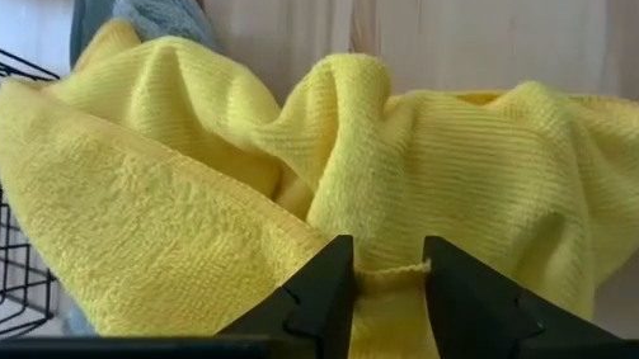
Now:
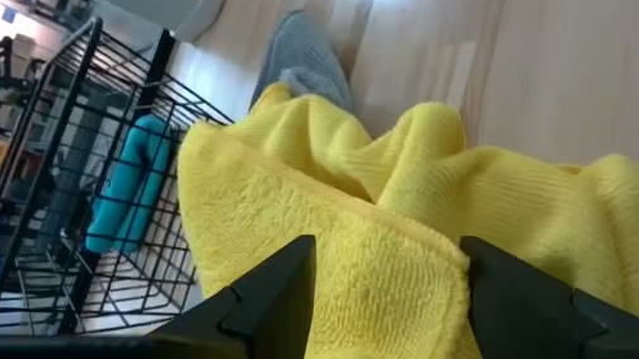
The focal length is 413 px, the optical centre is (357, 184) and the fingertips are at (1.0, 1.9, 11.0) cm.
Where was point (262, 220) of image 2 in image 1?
[153, 222]
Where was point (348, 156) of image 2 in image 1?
[262, 132]
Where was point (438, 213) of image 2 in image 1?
[398, 191]
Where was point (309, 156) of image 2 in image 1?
[196, 125]
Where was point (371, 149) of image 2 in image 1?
[288, 118]
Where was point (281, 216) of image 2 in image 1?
[181, 217]
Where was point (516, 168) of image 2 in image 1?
[455, 118]
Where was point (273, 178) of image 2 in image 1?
[157, 167]
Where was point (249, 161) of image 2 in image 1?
[114, 143]
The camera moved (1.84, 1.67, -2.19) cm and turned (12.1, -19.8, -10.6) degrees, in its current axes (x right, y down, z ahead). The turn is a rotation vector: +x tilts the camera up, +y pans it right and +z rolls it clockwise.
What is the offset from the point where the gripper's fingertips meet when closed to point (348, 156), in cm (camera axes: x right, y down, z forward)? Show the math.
Match in image 1: (262, 132)
Lens distortion: small
Corrected for the turn = (262, 132) rotated by (-12.1, 19.8, 10.6) degrees = (409, 217)
Disparity in x = 409 − 348 = 61 px
Pixels from centre = 409 − 357 = 52 px
Depth = (focal length × move right − pixels from centre × move ahead) / disparity = (413 × 1.84 − 52 × (-2.19)) / 61 = (759.92 − (-113.88)) / 61 = 873.8 / 61 = 14.3 cm
Right of the camera = (x − centre x) × depth / focal length = (348 − 357) × 14.3 / 413 = -0.3 cm
Down from the camera = (y − centre y) × depth / focal length = (156 − 184) × 14.3 / 413 = -1.0 cm
From the fingertips = (right, down, depth) − fingertips = (-0.3, -1.0, 14.3) − (1.0, 1.9, 11.0) = (-1.3, -2.9, 3.3) cm
Between the fingers? no
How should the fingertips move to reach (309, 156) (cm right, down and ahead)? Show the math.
Match in image 1: (196, 125)
Lens distortion: small
Corrected for the turn = (196, 125) rotated by (-12.1, 19.8, 10.6) degrees = (351, 200)
Disparity in y = 200 − 156 = 44 px
Pixels from centre = 200 − 184 = 16 px
Depth = (focal length × move down − pixels from centre × move ahead) / disparity = (413 × 1.67 − 16 × (-2.19)) / 44 = (689.71 − (-35.04)) / 44 = 724.75 / 44 = 16.5 cm
Right of the camera = (x − centre x) × depth / focal length = (309 − 357) × 16.5 / 413 = -1.9 cm
Down from the camera = (y − centre y) × depth / focal length = (156 − 184) × 16.5 / 413 = -1.1 cm
From the fingertips = (right, down, depth) − fingertips = (-1.9, -1.1, 16.5) − (1.0, 1.9, 11.0) = (-2.9, -3.0, 5.5) cm
Between the fingers? no
